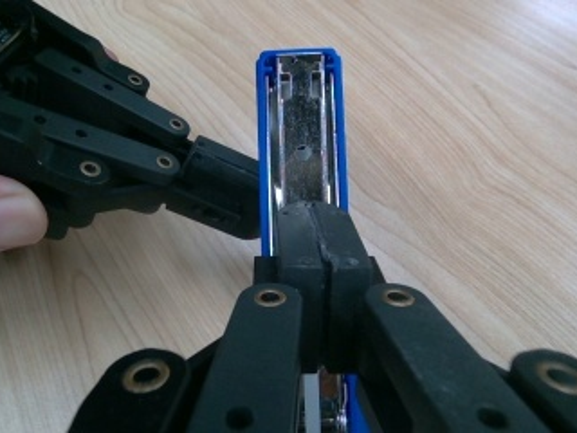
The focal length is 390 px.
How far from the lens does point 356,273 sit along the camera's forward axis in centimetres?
7.6

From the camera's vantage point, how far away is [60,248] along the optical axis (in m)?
0.171

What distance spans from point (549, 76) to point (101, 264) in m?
0.256

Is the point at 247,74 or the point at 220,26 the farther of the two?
the point at 220,26

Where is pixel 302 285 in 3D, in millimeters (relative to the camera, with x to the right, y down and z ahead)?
(3, 14, 78)

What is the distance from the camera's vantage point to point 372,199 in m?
0.183

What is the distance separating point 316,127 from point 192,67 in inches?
6.57

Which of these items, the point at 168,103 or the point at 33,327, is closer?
the point at 33,327

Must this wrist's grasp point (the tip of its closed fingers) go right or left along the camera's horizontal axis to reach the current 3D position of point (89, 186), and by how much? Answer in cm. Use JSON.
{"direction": "left", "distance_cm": 5.7}

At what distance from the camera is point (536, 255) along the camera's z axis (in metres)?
0.167

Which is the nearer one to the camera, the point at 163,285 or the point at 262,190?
the point at 262,190

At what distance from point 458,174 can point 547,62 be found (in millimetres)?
107

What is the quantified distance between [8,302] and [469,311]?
7.39 inches

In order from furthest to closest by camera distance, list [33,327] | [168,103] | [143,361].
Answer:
[168,103] → [33,327] → [143,361]

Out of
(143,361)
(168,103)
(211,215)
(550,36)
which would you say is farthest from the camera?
(550,36)

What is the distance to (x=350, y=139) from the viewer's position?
20.2 centimetres

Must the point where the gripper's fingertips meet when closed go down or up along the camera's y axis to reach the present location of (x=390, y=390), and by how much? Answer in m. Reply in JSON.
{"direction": "down", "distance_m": 0.022}

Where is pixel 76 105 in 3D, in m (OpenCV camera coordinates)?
(-0.066, -0.035, 0.120)

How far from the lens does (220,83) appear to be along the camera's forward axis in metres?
0.226

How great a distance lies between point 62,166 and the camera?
0.097 m

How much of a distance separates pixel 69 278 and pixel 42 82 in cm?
8.5

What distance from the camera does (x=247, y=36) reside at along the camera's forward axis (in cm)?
24.8

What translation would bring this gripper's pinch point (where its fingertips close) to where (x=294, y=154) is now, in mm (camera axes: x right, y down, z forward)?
(-4, -22, -16)

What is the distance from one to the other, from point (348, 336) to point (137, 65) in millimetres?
220

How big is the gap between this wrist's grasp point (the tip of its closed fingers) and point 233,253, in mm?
65

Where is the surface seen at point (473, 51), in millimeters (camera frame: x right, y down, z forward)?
(111, -99, 237)

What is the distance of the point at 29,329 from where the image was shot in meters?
0.153
